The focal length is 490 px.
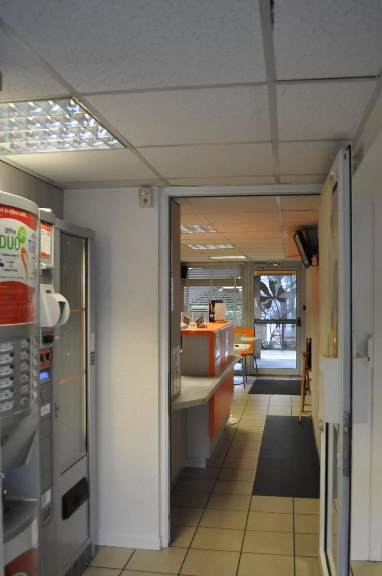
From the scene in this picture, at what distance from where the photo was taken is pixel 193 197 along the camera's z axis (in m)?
3.45

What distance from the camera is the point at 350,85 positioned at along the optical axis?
174 centimetres

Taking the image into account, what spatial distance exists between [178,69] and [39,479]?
200cm

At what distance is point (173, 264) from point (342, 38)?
2.77 meters

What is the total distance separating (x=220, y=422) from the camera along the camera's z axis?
5.58 metres

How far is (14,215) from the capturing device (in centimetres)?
216

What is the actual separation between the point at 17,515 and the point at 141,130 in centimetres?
187

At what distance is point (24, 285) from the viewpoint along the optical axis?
222 centimetres

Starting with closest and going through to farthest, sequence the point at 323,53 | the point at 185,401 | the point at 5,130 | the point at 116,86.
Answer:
the point at 323,53 → the point at 116,86 → the point at 5,130 → the point at 185,401

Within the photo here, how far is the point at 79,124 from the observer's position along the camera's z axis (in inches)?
87.4

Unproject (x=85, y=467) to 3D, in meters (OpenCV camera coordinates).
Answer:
(-0.68, 1.17, 3.21)

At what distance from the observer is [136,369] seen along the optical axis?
337 centimetres

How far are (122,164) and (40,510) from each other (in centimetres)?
189

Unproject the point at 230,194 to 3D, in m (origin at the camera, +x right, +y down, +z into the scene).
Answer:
(0.27, -0.65, 3.41)

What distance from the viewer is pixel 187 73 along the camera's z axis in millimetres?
1679

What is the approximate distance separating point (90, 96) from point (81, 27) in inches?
20.1

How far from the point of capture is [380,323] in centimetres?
318

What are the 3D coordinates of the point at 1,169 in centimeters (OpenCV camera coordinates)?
(-105, -66, 275)

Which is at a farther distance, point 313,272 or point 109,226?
point 313,272

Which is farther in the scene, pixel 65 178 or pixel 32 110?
pixel 65 178

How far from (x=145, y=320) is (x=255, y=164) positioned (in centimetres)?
128

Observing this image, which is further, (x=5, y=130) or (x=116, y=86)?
(x=5, y=130)

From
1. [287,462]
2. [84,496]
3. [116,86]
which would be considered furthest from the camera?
[287,462]
